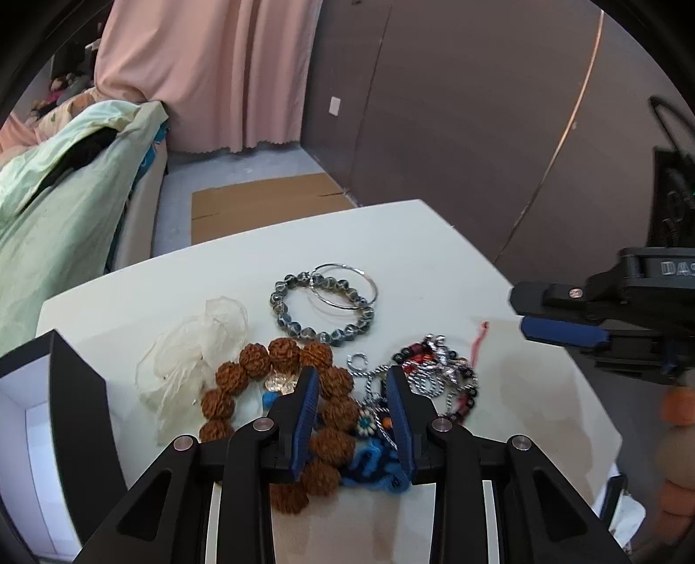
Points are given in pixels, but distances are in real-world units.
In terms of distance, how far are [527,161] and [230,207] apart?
101.8 centimetres

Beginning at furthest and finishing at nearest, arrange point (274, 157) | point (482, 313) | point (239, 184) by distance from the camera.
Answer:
point (274, 157) > point (239, 184) > point (482, 313)

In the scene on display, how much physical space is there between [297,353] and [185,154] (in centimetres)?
162.9

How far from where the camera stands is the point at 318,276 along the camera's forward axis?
0.635ft

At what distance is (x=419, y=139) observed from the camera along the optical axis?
2.345 ft

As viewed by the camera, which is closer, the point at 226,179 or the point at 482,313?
the point at 482,313

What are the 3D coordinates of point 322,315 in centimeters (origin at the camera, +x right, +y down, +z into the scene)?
(-1.7, 2.2, 18.0)

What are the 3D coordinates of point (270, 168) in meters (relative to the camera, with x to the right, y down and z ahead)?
(-0.403, -0.602, 1.295)

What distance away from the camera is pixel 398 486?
10.3 cm

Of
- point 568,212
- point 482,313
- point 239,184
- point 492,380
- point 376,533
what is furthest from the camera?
point 239,184

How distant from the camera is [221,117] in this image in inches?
45.06

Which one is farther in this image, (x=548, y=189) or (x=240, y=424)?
(x=548, y=189)

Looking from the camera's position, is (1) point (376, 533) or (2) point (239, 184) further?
(2) point (239, 184)

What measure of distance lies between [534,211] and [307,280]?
528 mm

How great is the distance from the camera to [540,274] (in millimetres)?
481

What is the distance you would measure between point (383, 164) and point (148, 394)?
948mm

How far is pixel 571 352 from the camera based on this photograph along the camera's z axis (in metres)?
0.418

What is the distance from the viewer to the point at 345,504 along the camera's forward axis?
101 millimetres

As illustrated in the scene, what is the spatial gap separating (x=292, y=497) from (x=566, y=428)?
20.4 cm

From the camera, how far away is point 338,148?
3.763 ft

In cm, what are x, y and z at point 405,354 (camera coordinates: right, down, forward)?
(3.7, 4.5, 16.4)

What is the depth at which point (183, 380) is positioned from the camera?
0.423 ft

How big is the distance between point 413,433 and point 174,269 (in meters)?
0.203
